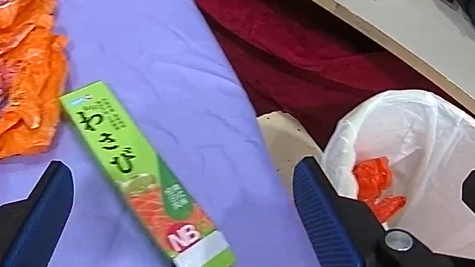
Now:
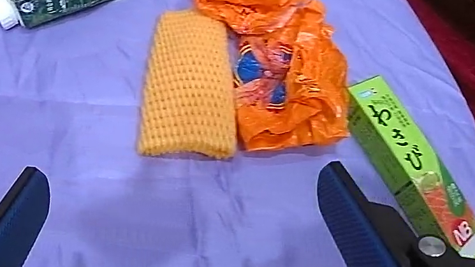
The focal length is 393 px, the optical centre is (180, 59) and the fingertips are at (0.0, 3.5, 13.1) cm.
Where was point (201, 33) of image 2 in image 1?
out of view
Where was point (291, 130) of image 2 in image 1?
out of view
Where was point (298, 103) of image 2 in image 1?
[4, 117]
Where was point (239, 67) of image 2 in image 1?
out of view
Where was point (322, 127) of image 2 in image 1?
[23, 138]
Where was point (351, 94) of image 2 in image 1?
[62, 103]
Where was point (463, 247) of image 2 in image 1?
[184, 253]
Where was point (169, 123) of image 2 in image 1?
out of view
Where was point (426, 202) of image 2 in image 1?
[132, 206]
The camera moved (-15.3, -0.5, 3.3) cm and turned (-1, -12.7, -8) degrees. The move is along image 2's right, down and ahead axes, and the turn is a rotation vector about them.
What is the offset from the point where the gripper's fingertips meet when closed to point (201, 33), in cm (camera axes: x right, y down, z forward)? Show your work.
In image 1: out of view, so can't triangulate
Depth by eye ≈ 30.5 cm
Right of the camera = (x − centre x) × depth ÷ focal length = (201 − 180) × 30.5 ÷ 393 = 1.6 cm
Down from the camera = (y − centre y) × depth ÷ focal length = (33 − 59) × 30.5 ÷ 393 = -2.0 cm
Offset = (right, down, depth) − fingertips = (1.6, -2.0, 30.5) − (0.0, 3.5, 13.1) = (1.6, -5.5, 17.4) cm
Is that point where the fingertips would close? no
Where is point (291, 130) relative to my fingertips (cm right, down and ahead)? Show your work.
In image 1: out of view, so can't triangulate
Depth by eye ≈ 25.1 cm
Right of the camera ≈ 7.4 cm
Down from the camera ≈ 4.7 cm
Offset = (right, down, depth) − fingertips = (7.4, 4.7, 25.1) − (0.0, 3.5, 13.1) = (7.4, 1.2, 12.0) cm
Is that point where the fingertips would close? no
